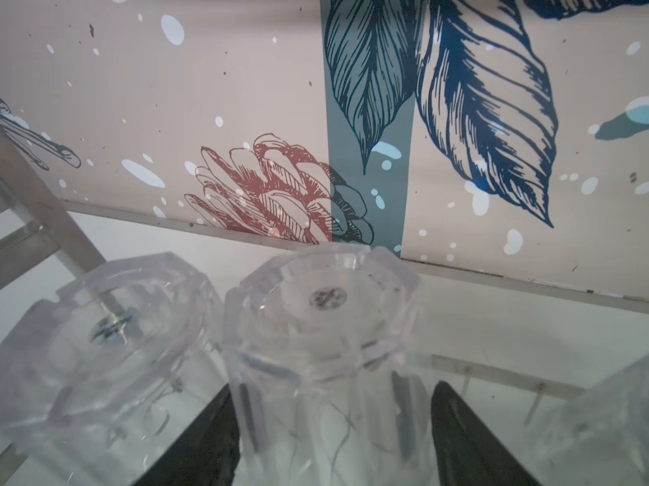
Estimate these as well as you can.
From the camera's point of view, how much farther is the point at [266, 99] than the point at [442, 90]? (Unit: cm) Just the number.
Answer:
5.5
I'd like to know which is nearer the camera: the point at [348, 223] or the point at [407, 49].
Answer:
point at [407, 49]
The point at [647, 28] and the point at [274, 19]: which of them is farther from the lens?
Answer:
point at [274, 19]
